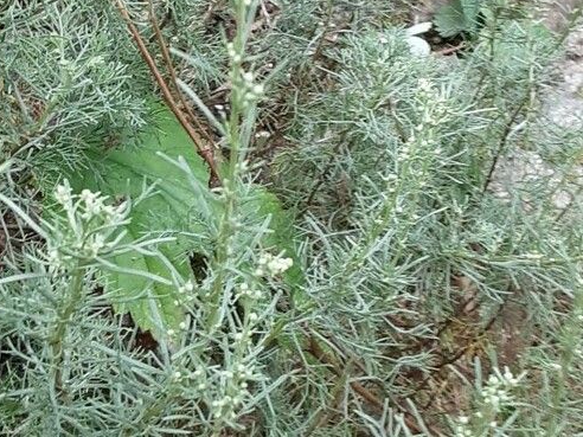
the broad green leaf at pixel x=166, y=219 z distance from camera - 37.5 in.
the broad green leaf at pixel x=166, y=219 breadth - 4.4 in.
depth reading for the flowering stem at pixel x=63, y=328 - 27.1 in.
